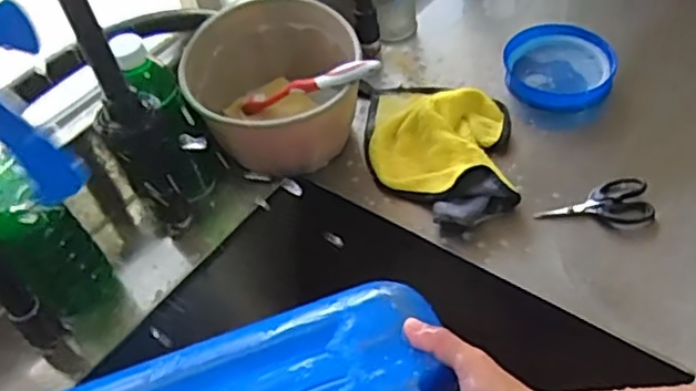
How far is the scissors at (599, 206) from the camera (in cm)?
67.0
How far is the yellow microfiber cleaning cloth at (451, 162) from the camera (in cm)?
70.7
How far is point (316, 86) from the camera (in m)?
0.659
